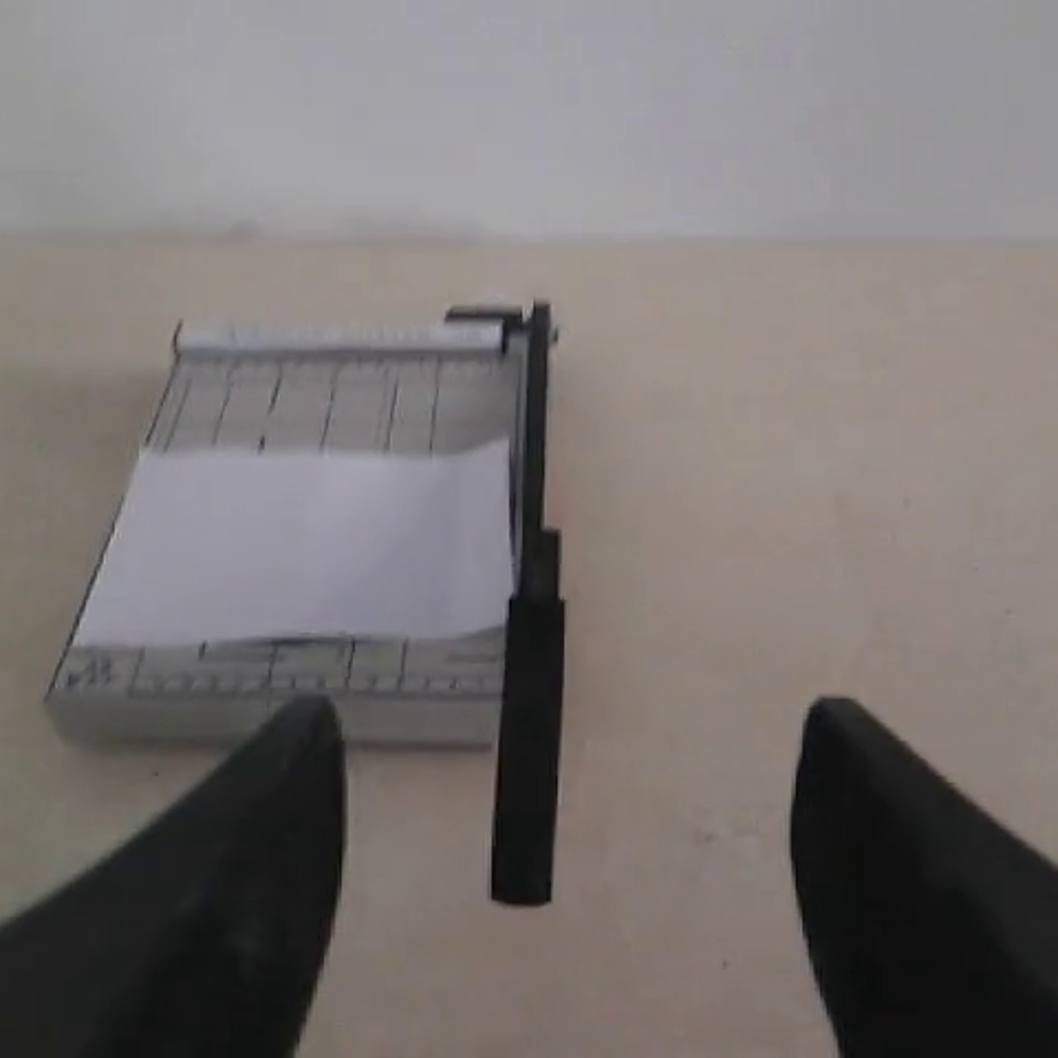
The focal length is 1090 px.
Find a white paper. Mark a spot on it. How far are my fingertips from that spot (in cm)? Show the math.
Where the fingertips would meet: pixel (571, 778), depth: about 12.1 cm
White paper: pixel (236, 545), depth: about 45.9 cm
Forward = object depth - fingertip depth = 45.9 - 12.1 = 33.8 cm
Right of the fingertips: about -14.0 cm
Down from the fingertips: about -0.2 cm
Total distance = sqrt(forward^2 + right^2 + down^2) = sqrt(33.8^2 + (-14.0)^2 + (-0.2)^2) = 36.6 cm
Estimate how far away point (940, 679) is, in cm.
45.4
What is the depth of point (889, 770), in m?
0.101
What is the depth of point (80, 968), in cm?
6.8
